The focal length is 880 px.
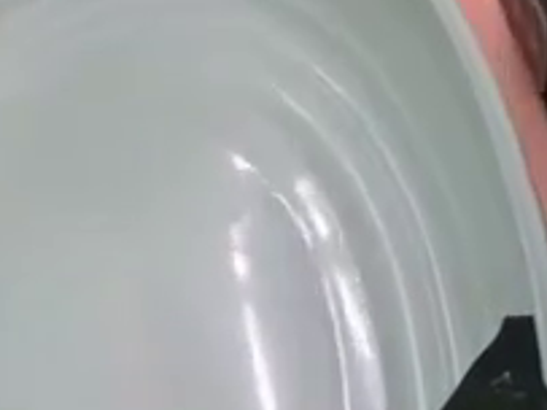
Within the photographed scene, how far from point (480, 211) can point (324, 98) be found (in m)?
0.044

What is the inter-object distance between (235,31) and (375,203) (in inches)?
1.85

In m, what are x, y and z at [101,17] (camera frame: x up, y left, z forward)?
(0.039, 0.034, 0.194)

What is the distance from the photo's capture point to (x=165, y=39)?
0.183m

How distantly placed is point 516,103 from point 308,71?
197mm

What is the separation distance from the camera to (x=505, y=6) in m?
0.330

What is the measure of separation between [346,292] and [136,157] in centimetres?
6.0

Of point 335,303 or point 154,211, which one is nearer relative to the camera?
point 335,303

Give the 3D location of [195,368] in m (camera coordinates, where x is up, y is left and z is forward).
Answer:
(-0.031, 0.014, 0.174)

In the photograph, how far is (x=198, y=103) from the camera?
0.586 ft

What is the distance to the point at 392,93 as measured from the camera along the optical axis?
139 millimetres

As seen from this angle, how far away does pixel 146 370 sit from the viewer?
18.2 centimetres

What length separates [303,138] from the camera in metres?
0.160

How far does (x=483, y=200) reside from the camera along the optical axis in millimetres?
120

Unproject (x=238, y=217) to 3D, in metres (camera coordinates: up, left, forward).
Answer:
(-0.002, 0.006, 0.171)

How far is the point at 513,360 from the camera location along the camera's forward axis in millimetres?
86

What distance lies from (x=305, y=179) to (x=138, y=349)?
0.052 metres

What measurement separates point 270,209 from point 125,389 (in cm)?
5.0

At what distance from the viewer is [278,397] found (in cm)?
15.9
